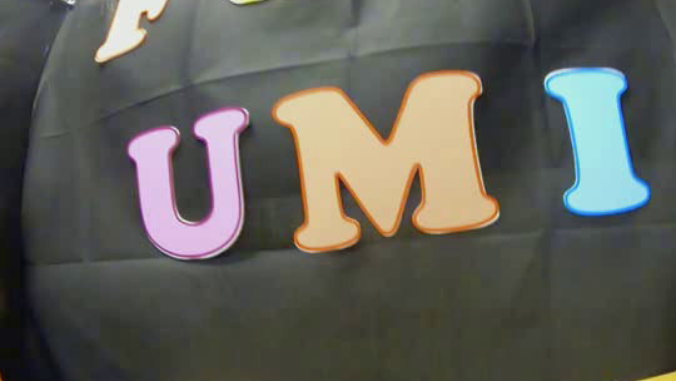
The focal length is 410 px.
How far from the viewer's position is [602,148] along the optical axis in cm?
62.6

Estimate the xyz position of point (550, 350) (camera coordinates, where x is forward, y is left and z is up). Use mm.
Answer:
(590, -363, -301)

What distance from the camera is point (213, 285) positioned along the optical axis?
2.433 ft

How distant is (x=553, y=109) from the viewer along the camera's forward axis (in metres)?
0.654

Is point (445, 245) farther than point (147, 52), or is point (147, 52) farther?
point (147, 52)

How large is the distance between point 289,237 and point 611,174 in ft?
1.917

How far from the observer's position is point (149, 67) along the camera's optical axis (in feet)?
2.752

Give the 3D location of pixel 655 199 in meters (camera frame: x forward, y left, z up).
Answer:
(0.590, -0.564, 0.014)

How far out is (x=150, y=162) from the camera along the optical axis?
2.630 feet

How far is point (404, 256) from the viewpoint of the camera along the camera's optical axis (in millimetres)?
668

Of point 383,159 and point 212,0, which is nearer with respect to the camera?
point 383,159

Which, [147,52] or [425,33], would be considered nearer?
[425,33]

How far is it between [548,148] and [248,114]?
544 millimetres

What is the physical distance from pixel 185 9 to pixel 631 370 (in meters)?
1.288

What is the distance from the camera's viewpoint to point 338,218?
0.695 m

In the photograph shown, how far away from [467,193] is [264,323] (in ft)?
1.456

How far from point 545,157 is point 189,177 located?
655mm

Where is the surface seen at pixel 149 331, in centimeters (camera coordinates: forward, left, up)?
(76.0, 41.2, -30.5)

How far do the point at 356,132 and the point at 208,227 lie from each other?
33.7 centimetres

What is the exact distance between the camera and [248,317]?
719 mm

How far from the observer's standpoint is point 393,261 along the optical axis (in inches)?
26.44
